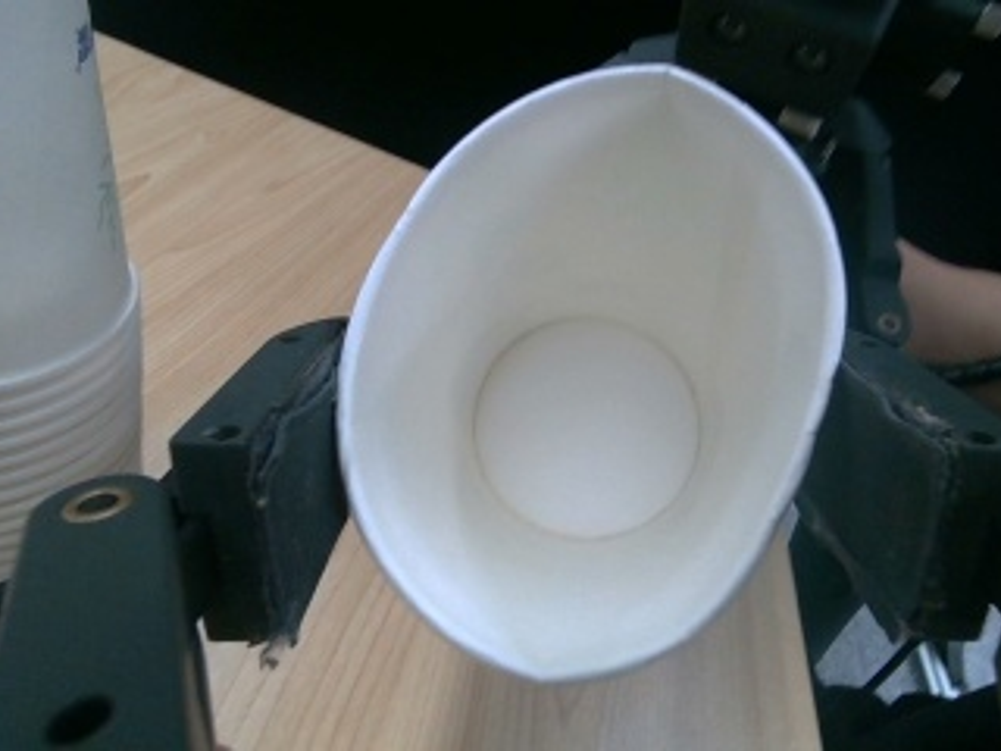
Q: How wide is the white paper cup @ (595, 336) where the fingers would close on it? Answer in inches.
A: 2.5 in
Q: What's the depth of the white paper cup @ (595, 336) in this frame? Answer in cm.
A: 14.6 cm
